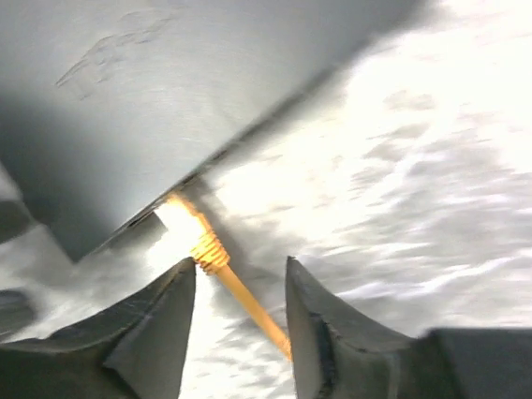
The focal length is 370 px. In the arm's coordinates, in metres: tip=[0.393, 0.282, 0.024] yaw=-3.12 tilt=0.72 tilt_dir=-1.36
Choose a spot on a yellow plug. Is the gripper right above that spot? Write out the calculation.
Yellow plug: at (177, 213)
Going straight down, the gripper lands at: (244, 262)
Error right in the image ≈ -0.025 m
Error up in the image ≈ 0.023 m
Image right, in the arm's axes = (cos(yaw), sin(yaw)) = (cos(-3.12), sin(-3.12)) = (-1.000, -0.022)
Image up, in the arm's axes = (-sin(yaw), cos(yaw)) = (0.022, -1.000)
Move = error right × image right + error up × image up = -0.025 × (-1.000, -0.022) + 0.023 × (0.022, -1.000) = (0.026, -0.022) m
New position = tip + move = (0.393, 0.282) + (0.026, -0.022) = (0.419, 0.260) m
Length of the move = √(0.026² + (-0.022)²) = 0.034 m
Lined up (within 0.02 m)? 0.034 ≥ 0.02, so no
